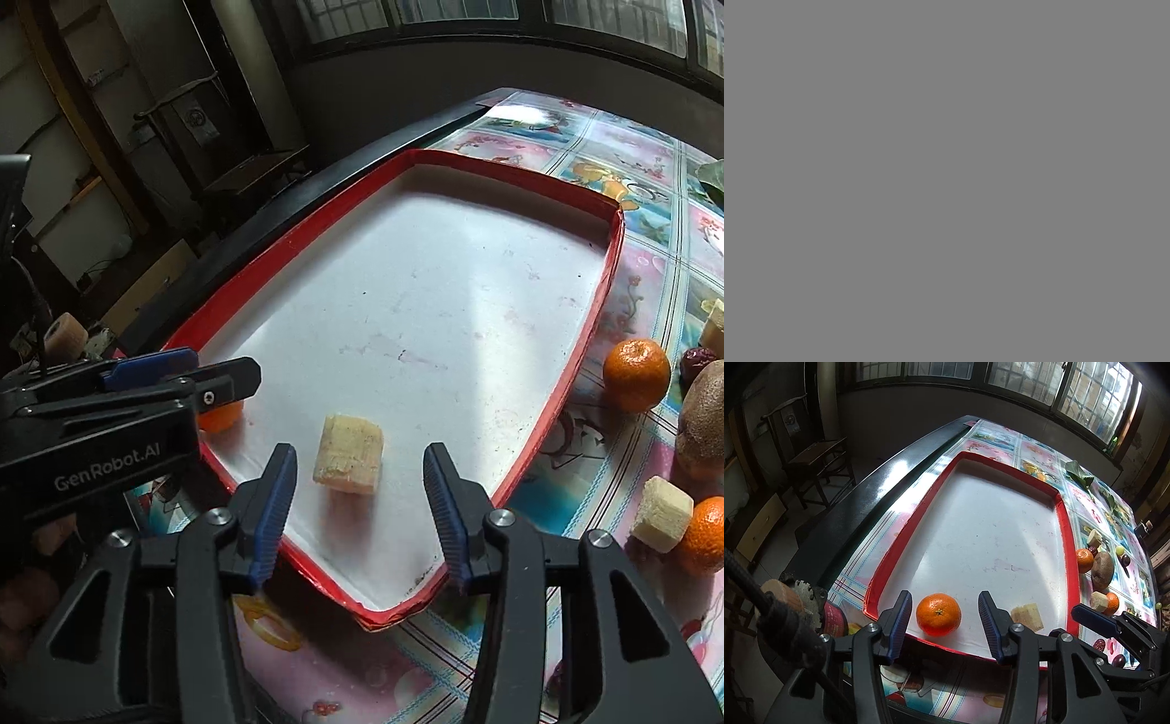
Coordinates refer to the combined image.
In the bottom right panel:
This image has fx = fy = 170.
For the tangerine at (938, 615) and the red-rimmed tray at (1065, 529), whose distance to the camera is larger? The red-rimmed tray
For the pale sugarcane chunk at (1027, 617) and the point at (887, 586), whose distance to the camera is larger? The point at (887, 586)
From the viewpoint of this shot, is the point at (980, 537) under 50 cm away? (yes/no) Yes
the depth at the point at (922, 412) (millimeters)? 1009 mm
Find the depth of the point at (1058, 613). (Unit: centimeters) 15.8 cm
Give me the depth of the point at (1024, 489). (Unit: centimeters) 27.1 cm
